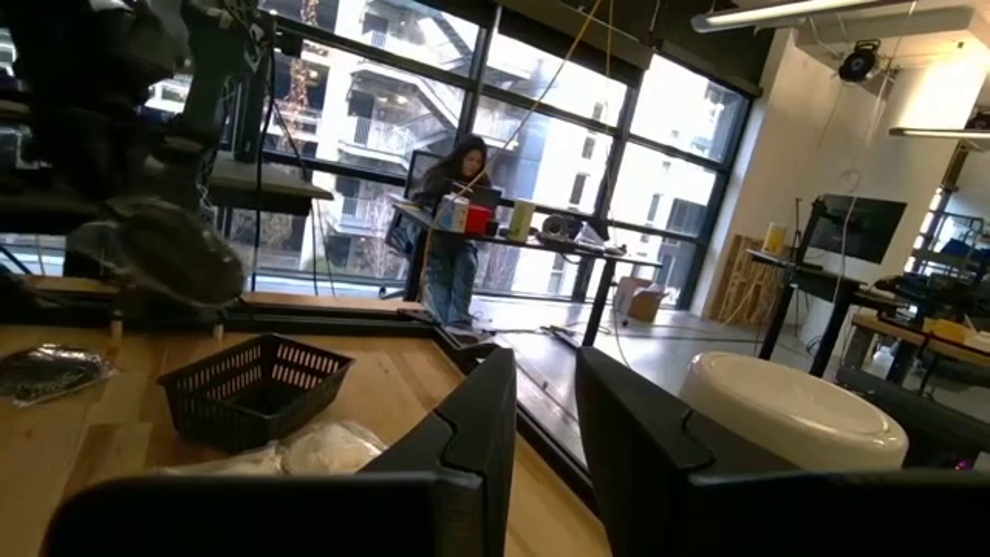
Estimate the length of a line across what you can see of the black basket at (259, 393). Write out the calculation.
Physical size ≈ 16.7 cm
Opposite edges: (176, 425), (343, 357)
Size in the image = √((343 − 176)² + (425 − 357)²) = 180 px
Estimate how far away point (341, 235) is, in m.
3.423
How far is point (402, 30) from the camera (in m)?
3.320
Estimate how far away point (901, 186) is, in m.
4.285
